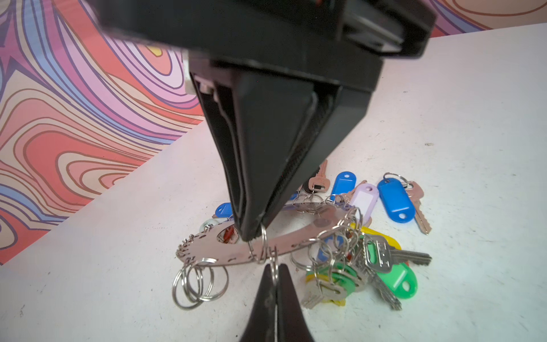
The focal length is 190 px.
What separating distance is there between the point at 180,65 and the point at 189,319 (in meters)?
0.557

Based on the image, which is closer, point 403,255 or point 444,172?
point 403,255

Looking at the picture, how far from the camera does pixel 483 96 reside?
23.9 centimetres

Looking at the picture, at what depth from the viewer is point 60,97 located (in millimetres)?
407

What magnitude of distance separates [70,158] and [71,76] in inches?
6.64

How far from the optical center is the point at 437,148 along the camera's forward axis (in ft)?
0.693

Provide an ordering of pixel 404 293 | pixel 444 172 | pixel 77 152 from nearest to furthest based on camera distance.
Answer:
1. pixel 404 293
2. pixel 444 172
3. pixel 77 152

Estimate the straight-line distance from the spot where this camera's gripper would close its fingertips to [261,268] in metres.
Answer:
0.104

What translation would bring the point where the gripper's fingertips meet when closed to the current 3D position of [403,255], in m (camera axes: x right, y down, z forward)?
(0.093, 0.008, 0.044)

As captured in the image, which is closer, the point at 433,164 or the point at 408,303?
the point at 408,303

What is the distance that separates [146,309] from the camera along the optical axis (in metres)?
0.202

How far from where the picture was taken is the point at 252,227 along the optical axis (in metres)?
0.091

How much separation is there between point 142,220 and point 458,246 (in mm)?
402

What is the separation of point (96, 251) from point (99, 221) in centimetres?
8.7

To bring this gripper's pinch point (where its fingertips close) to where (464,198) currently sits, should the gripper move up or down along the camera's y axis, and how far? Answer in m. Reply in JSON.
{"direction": "up", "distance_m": 0.026}

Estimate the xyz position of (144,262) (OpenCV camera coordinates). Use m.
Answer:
(-0.171, 0.115, 0.250)

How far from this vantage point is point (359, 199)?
203 millimetres

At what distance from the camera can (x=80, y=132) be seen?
17.21 inches

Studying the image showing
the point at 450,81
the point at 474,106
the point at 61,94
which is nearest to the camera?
the point at 474,106

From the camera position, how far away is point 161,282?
219 millimetres

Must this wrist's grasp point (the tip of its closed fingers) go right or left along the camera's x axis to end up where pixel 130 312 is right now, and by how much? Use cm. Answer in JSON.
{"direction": "left", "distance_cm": 15.5}

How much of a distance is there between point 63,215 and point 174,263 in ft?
1.445

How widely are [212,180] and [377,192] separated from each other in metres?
0.249

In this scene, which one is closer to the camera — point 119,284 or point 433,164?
point 433,164

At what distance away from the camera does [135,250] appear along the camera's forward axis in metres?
0.274

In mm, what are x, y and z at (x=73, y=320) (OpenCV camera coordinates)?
(-238, 169, 226)

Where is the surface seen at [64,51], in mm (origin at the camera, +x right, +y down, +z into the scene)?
(-435, -224, 394)
